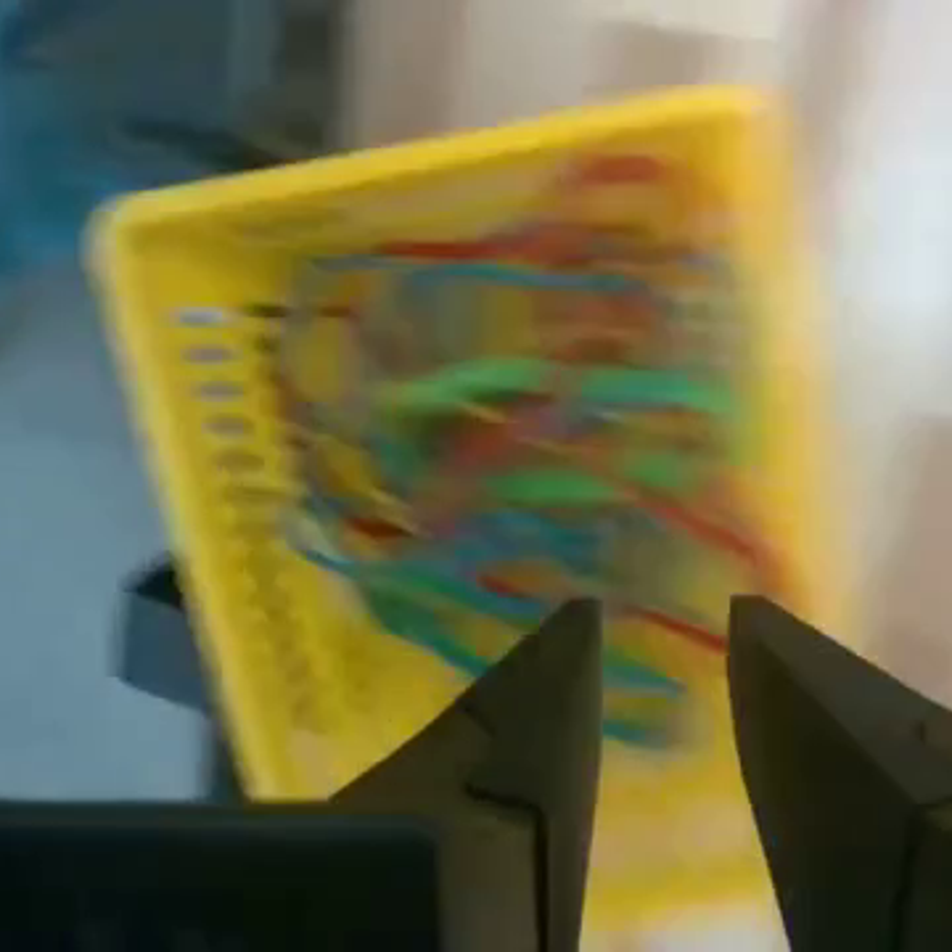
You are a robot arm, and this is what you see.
TCP advance needed to reach the yellow bin at 239,530 - 0.05 m
lateral correction for the yellow bin at 239,530 - Left: 0.08 m
